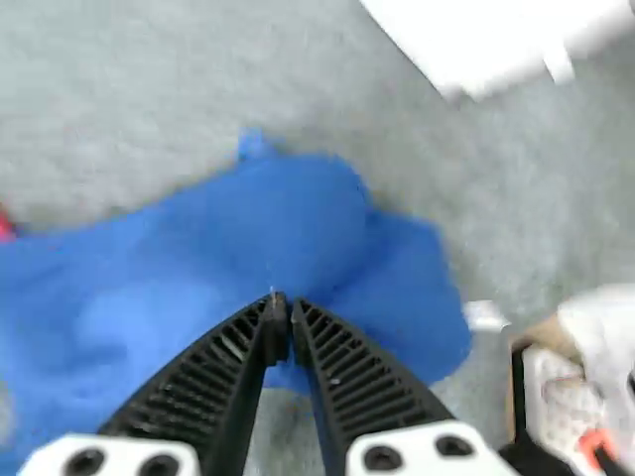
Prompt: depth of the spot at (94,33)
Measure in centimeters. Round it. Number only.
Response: 33

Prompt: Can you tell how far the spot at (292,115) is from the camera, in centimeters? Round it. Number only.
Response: 32

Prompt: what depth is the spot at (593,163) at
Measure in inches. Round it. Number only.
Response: 12

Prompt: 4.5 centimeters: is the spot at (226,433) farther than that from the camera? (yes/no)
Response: Yes

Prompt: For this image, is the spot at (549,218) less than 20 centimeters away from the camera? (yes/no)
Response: No

